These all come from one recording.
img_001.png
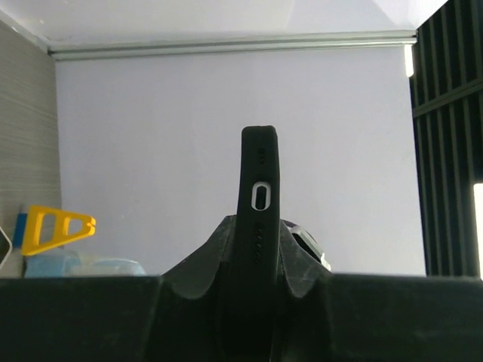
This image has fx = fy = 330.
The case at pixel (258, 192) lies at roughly 9.9 centimeters from the camera.
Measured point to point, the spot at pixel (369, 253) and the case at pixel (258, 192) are 85.6 centimeters apart.
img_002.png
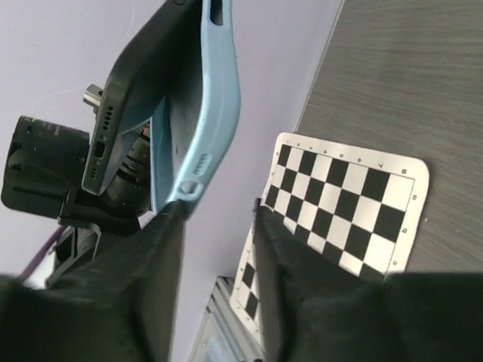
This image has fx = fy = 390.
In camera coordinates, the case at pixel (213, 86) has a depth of 12.0 centimeters.
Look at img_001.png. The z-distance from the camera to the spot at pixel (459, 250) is 238.0 centimeters.
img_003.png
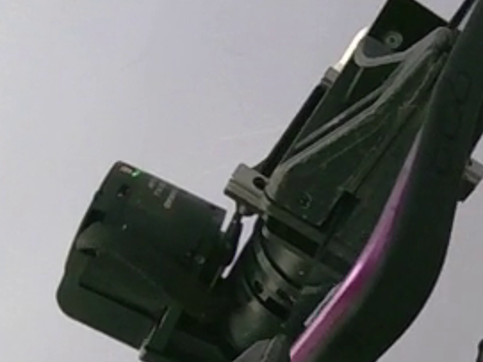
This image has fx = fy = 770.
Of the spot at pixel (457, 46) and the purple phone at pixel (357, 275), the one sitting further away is the spot at pixel (457, 46).
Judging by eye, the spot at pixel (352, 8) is 70.4 centimeters from the camera.
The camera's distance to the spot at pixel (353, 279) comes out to 14.4 centimeters.
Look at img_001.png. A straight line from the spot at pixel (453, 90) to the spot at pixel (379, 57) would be 186.1 centimeters long.
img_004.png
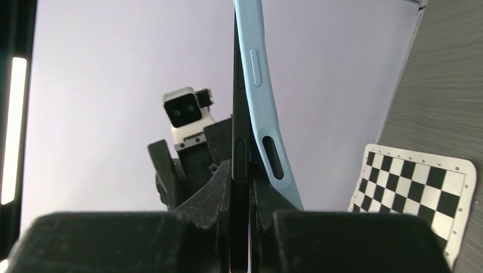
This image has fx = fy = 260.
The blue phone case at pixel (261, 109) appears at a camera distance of 11.4 centimeters.
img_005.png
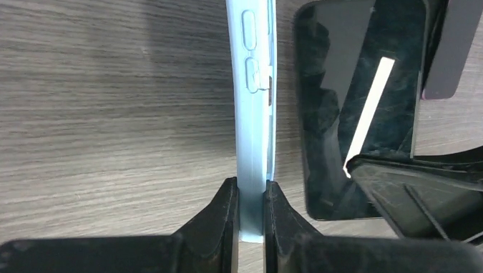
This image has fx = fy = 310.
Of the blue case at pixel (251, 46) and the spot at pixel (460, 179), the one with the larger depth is the spot at pixel (460, 179).
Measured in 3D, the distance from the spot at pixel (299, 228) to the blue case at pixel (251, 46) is 5.6 centimeters.
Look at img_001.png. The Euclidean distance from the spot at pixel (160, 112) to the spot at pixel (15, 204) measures 38.3 centimeters.
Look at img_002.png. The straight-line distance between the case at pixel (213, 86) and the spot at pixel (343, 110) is 47.6 centimeters.
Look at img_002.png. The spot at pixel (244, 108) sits 70.5 centimeters from the camera.
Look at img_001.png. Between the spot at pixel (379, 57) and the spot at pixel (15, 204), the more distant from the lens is the spot at pixel (379, 57).
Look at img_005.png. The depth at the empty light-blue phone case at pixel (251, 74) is 10.0 centimeters.
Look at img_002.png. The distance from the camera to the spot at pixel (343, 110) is 56.5 centimeters.
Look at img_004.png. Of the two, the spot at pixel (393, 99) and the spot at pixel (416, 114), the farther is the spot at pixel (393, 99).
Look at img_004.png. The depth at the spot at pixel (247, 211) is 11.1 centimeters.
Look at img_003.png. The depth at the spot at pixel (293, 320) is 32.4 centimeters.
